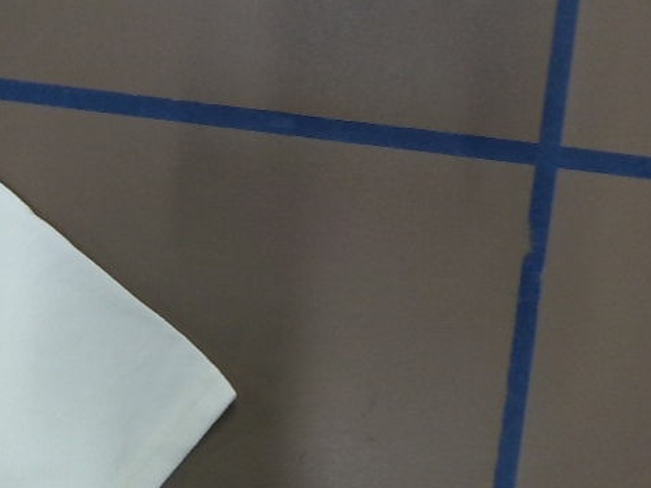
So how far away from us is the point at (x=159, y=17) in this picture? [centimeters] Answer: 29.1
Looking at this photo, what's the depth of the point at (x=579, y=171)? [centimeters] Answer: 29.2
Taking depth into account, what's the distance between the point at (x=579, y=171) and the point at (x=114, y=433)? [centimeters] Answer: 24.4
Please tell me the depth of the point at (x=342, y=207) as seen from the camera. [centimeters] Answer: 29.4
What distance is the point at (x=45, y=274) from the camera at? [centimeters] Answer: 29.4
